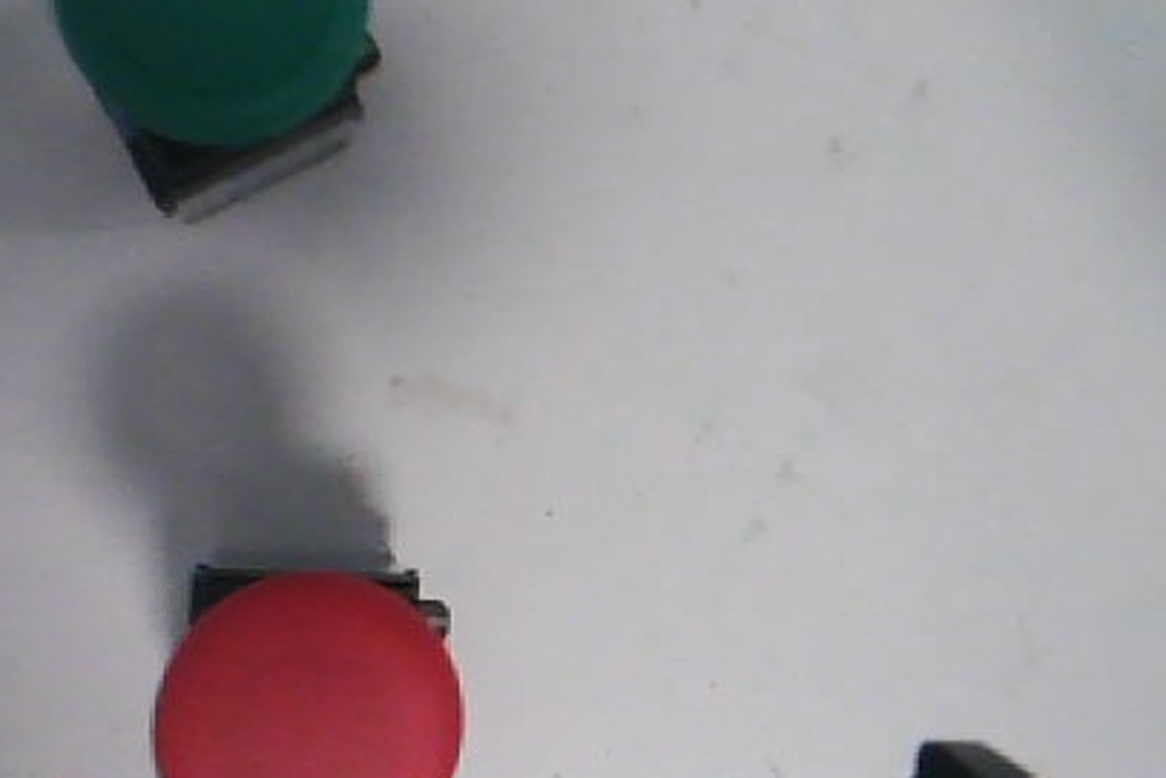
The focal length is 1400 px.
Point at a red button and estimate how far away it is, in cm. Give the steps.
Position in the image: (308, 722)
Edge pixels: (156, 727), (460, 727)
Apparent size = 460 - 156 = 304 px
True size ≈ 3.7 cm
Distance = focal length · true size / apparent size = 1400 · 3.7 / 304 = 17.0 cm
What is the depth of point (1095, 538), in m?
0.277
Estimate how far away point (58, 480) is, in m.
0.248
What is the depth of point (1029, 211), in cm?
27.3
